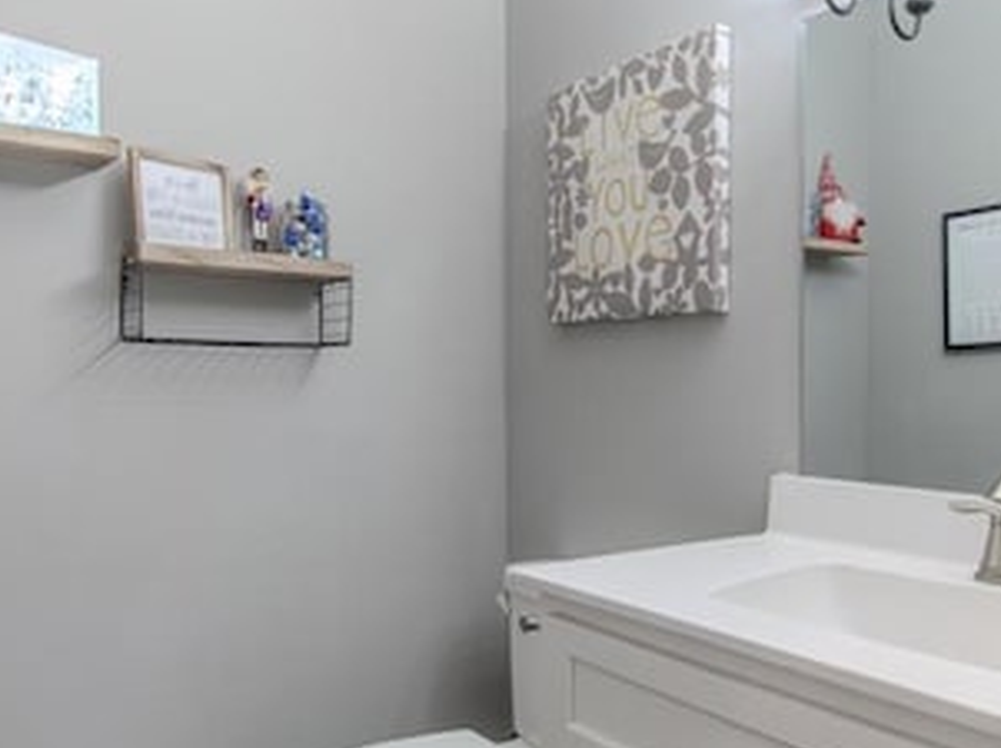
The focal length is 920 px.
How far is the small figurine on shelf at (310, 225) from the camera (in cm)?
191.7
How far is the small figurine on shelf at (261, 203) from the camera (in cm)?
189.1
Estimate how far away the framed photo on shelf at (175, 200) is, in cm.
178.1
